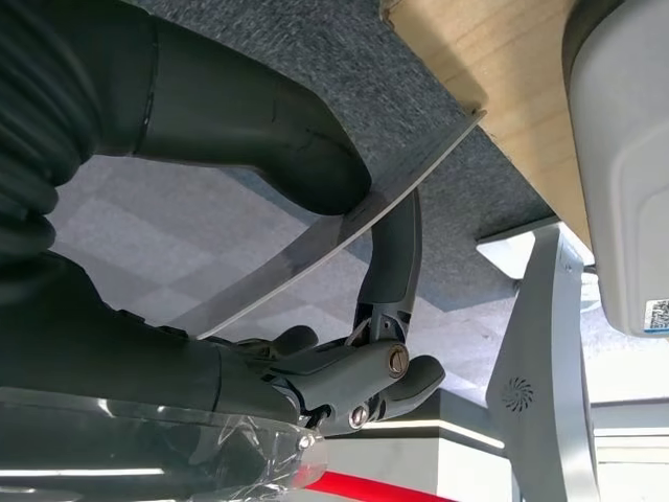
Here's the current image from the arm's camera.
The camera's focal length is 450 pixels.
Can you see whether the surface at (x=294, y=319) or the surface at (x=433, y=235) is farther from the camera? The surface at (x=294, y=319)
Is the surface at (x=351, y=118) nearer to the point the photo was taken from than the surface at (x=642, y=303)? No
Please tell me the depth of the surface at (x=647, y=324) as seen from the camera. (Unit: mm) ~131 millimeters
